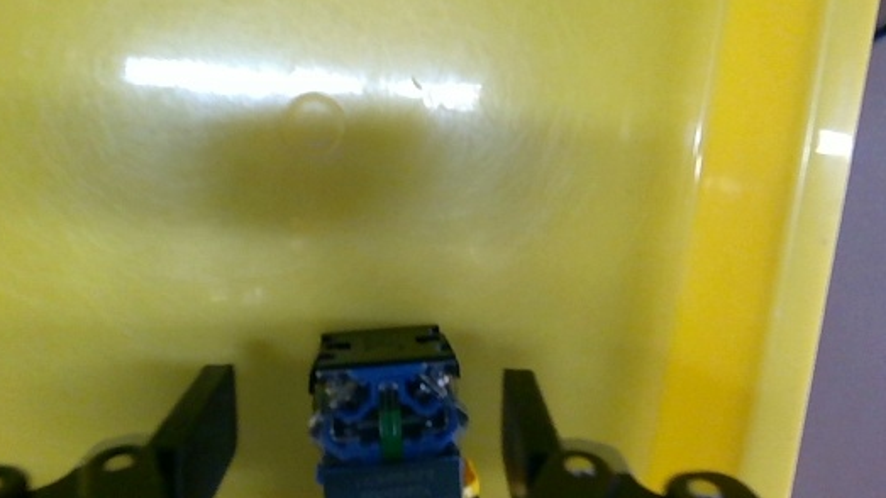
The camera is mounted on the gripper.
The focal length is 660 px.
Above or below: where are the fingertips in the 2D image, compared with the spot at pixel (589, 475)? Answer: above
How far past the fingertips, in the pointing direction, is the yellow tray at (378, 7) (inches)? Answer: ~0.8in
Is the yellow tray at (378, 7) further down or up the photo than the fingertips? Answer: up
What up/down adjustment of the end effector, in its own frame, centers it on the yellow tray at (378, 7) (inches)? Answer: up: 3.9in
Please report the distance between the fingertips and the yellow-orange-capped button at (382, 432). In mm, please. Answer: ~12mm
